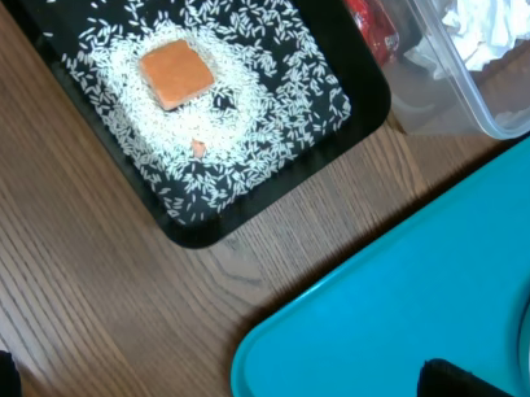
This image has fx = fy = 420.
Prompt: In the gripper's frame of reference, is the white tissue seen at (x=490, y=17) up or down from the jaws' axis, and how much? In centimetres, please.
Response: up by 7.5

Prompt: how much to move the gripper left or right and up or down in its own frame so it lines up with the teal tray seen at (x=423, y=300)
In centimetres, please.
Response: right by 17.5, then down by 14.3

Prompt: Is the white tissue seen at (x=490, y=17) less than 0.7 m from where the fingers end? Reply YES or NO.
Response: YES.

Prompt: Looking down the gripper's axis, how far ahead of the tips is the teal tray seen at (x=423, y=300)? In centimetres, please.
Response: 22.4

